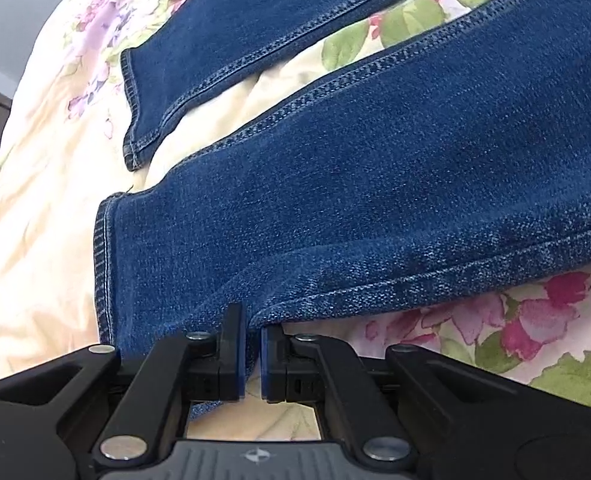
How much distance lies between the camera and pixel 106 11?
0.52 metres

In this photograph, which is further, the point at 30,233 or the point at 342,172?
the point at 30,233

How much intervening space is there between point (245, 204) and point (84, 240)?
0.17m

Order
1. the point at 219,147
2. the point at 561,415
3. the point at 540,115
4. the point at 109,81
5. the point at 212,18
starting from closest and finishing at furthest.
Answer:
1. the point at 561,415
2. the point at 540,115
3. the point at 219,147
4. the point at 212,18
5. the point at 109,81

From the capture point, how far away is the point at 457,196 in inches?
7.18

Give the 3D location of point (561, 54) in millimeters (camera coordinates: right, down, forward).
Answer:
(124, -82, 170)

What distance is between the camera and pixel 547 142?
0.17 meters

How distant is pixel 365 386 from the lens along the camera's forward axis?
85 mm

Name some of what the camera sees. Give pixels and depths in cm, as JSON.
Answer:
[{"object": "floral bedspread", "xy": [63, 183], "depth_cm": 39.4}, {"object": "pants", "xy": [464, 147], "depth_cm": 18.5}]

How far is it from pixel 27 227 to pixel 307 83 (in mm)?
311

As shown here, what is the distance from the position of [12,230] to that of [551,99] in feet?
1.53

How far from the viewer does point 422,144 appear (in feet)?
0.64

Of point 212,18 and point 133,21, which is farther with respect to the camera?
point 133,21

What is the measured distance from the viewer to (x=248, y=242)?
22.1cm

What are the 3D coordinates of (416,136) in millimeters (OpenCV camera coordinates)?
(56, -46, 199)

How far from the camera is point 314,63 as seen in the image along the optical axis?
0.862ft

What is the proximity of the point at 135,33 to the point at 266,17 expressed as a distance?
22.5cm

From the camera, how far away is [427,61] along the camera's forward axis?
0.21 metres
